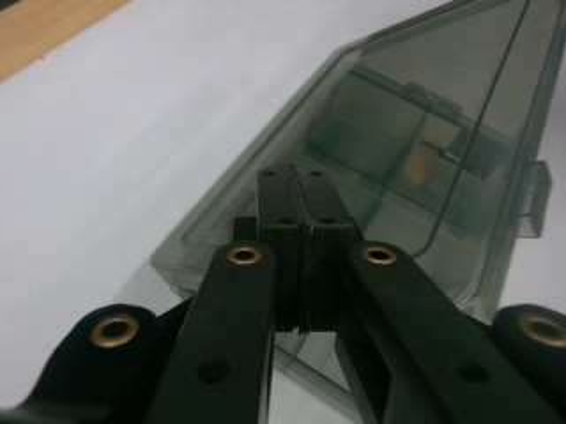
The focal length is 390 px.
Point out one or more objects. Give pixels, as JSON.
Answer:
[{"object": "lid", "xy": [418, 133]}]

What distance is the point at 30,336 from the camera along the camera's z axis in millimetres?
183

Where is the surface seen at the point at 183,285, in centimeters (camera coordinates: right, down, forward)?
(-5.4, 4.0, 20.5)

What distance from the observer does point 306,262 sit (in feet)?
0.288

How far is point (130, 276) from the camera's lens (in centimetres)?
20.8

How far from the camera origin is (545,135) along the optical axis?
1.099 ft

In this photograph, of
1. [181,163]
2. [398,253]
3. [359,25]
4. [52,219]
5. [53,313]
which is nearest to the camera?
[398,253]

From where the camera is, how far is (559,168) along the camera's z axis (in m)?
0.315

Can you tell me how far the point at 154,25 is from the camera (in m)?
0.327

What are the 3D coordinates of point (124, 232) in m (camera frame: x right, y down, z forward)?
(-0.093, 0.012, 0.221)

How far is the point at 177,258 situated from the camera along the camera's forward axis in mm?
217

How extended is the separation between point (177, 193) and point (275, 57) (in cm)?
16.3

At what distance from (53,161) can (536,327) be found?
261 millimetres

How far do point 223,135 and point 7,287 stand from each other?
16.1cm

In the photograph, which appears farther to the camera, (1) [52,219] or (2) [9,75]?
(2) [9,75]

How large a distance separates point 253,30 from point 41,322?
288mm

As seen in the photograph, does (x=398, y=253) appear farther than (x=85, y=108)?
No

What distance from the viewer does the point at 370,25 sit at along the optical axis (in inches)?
15.05
